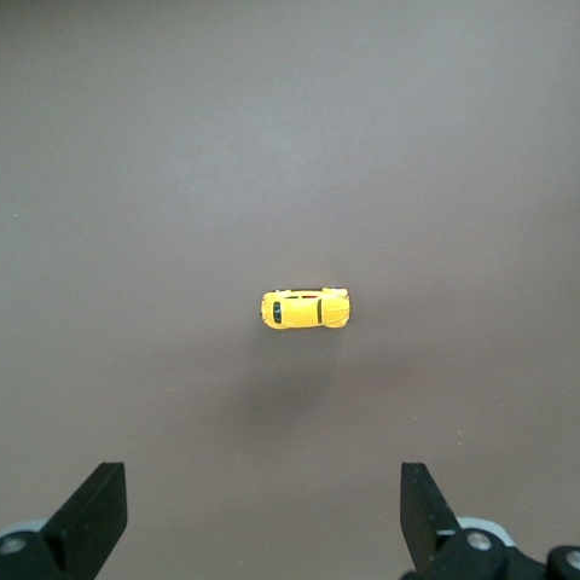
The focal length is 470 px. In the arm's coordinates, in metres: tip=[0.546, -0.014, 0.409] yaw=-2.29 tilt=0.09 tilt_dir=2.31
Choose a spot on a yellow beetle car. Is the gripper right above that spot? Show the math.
Yellow beetle car: pixel (286, 308)
Where the gripper would land: (290, 284)
Gap right in the picture ≈ -0.004 m
Gap up in the picture ≈ -0.022 m
Picture right, in the arm's axes = (cos(yaw), sin(yaw)) = (cos(-2.29), sin(-2.29)) = (-0.659, -0.752)
Picture up, in the arm's axes = (-sin(yaw), cos(yaw)) = (0.752, -0.659)
Move = gap right × picture right + gap up × picture up = -0.004 × (-0.659, -0.752) + (-0.022) × (0.752, -0.659) = (-0.014, 0.018) m
Goal = tip + move = (0.546, -0.014) + (-0.014, 0.018) = (0.532, 0.004) m
Length of the move = √((-0.014)² + 0.018²) = 0.023 m
Lined up (within 0.02 m)? 0.023 ≥ 0.02, so no
